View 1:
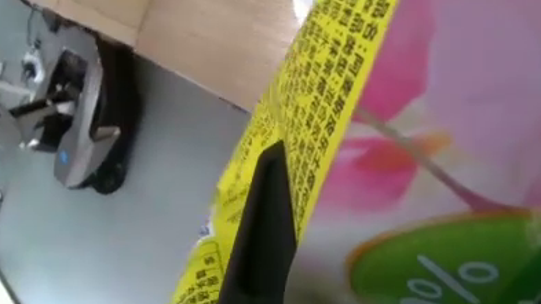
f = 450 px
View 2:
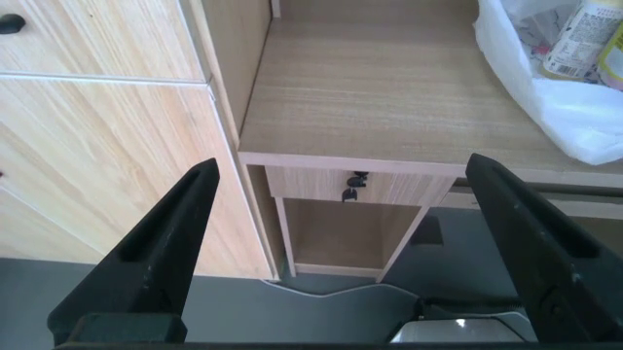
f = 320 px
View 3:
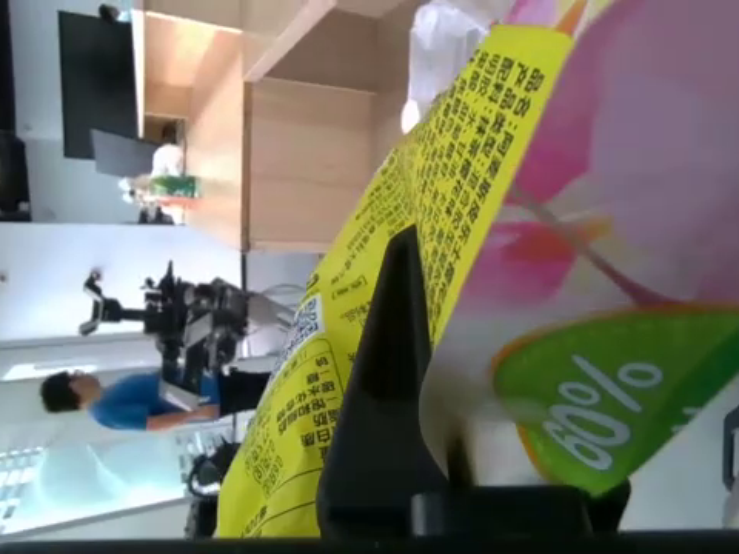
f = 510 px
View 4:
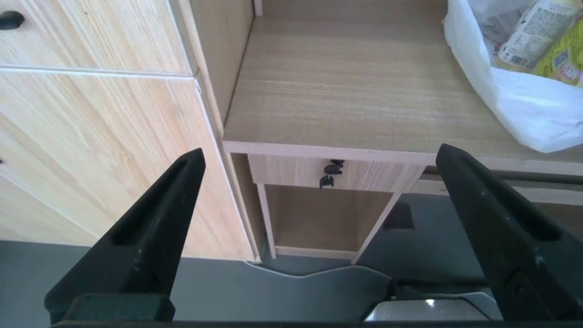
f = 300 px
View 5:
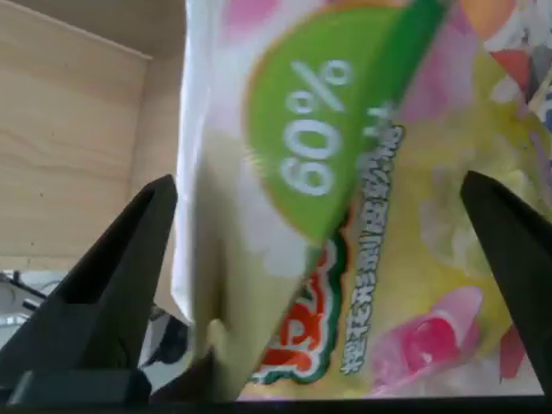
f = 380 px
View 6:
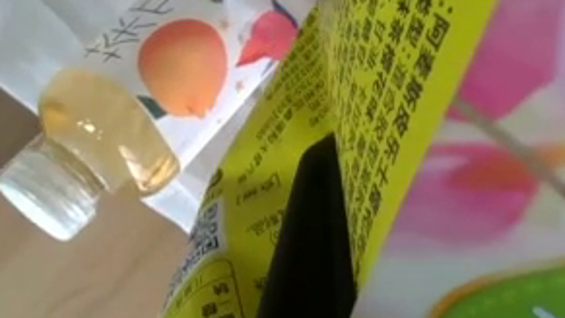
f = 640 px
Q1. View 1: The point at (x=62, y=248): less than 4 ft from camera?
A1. no

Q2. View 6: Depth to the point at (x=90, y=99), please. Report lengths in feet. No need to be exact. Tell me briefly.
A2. 1 ft from the camera.

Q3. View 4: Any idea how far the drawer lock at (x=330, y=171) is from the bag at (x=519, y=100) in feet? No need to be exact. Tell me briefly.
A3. Roughly 1 ft in a straight line.

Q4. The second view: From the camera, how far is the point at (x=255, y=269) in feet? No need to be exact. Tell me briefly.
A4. Estimated at 3 ft.

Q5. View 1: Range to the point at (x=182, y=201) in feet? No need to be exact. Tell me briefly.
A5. That's 5 ft.

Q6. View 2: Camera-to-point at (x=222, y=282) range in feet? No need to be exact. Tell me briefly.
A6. Looks like 3 ft.

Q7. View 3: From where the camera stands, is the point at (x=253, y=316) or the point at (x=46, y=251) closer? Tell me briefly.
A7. Closer: the point at (x=253, y=316)

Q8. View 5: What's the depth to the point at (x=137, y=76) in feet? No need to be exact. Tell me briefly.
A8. The camera is 2 ft from the point at (x=137, y=76).

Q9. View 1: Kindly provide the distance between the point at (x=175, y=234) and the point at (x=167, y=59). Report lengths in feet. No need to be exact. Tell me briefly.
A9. Best guess: 4 ft.

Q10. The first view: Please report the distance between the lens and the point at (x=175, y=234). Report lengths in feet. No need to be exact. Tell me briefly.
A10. 5 ft or so.

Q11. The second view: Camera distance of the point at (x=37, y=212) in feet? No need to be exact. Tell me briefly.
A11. About 2 ft from the camera.

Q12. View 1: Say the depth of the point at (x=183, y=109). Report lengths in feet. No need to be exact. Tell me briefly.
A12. 6 ft, roughly.

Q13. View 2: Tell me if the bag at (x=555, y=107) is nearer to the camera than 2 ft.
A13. yes

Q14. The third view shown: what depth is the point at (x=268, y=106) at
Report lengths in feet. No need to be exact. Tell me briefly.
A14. Depth: 3 ft.

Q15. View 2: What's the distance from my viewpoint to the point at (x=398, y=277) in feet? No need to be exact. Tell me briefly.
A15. I'd estimate 3 ft.

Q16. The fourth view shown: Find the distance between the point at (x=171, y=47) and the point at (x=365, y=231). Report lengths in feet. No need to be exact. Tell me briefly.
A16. Straight line: 2 ft.

